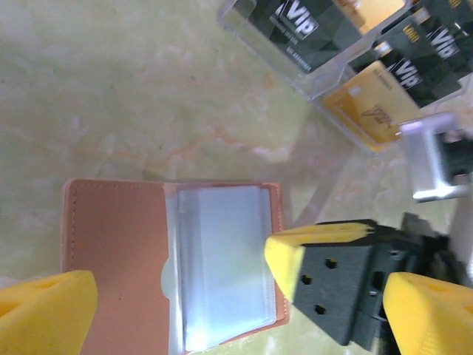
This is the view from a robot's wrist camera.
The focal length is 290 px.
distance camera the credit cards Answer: It's roughly 9.9 inches from the lens.
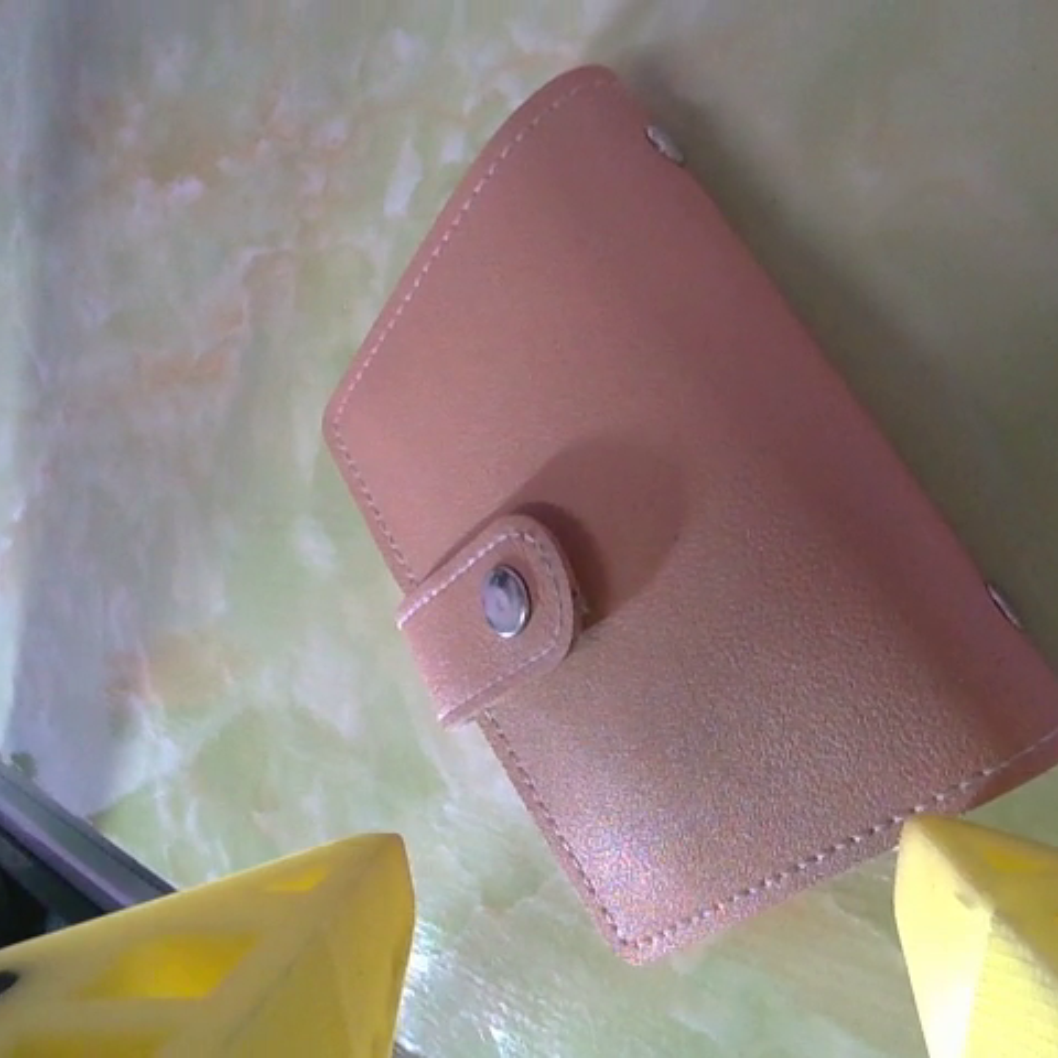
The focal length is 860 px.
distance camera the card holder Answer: It's roughly 4.0 inches from the lens.
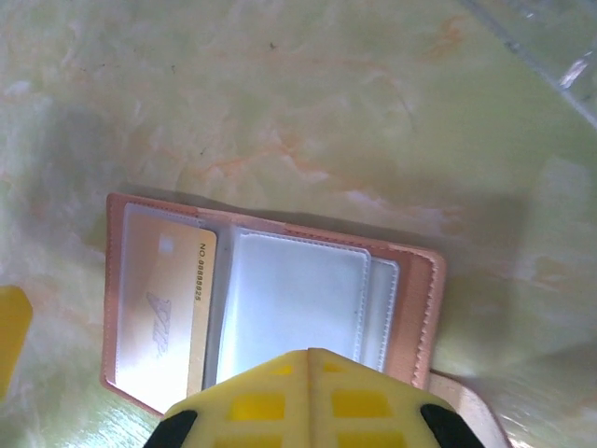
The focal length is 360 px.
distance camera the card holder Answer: It's roughly 4.9 inches from the lens.
